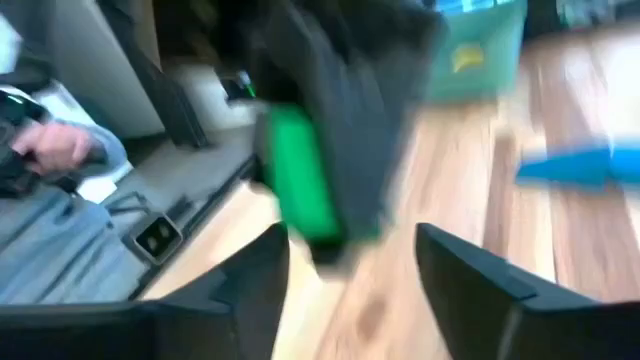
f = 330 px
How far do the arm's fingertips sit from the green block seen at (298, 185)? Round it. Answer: 0.03 metres
